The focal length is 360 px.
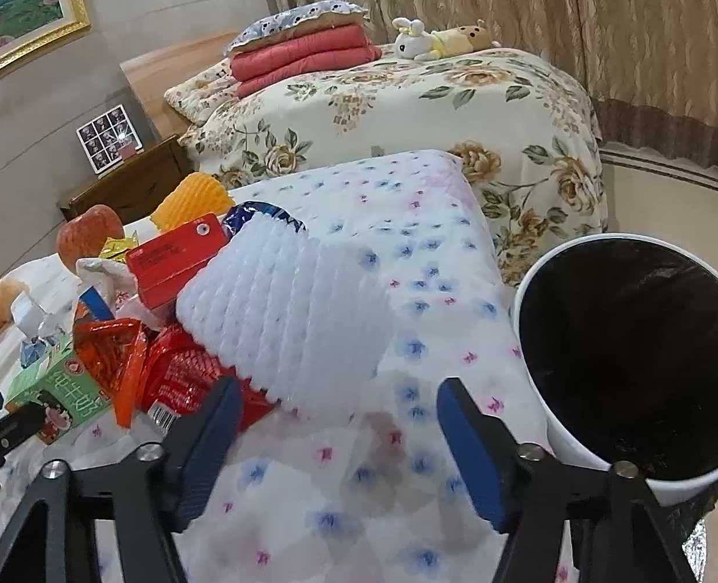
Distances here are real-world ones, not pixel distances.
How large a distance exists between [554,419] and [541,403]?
11 millimetres

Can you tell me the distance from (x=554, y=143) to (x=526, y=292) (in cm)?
62.4

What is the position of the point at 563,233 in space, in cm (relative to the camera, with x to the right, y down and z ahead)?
(46.6, -12.9, 70.5)

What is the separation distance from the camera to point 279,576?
10.1 centimetres

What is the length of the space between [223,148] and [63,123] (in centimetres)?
82.9

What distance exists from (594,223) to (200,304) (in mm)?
789

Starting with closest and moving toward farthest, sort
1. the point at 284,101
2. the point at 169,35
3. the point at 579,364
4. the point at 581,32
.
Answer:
the point at 579,364
the point at 284,101
the point at 581,32
the point at 169,35

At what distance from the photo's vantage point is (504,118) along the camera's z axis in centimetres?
68.2

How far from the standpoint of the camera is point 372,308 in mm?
129

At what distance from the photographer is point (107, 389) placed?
0.17 metres

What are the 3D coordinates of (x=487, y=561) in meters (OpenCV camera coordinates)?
(0.047, 0.094, 0.092)

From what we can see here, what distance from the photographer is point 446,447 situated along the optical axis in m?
0.13

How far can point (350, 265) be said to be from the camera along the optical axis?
128 mm

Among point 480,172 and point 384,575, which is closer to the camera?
point 384,575

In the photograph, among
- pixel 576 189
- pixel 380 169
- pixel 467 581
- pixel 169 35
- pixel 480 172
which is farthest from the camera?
pixel 169 35

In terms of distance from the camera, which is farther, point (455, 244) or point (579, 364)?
point (579, 364)

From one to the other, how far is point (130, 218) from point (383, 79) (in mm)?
1020

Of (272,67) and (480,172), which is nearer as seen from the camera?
(480,172)

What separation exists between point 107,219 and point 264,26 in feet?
4.01

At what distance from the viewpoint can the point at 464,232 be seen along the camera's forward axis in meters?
0.24

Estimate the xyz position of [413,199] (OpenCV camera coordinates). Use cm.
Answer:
(4.5, -7.5, 28.1)

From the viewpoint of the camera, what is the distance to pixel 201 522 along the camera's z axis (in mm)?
120

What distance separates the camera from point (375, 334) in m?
0.13
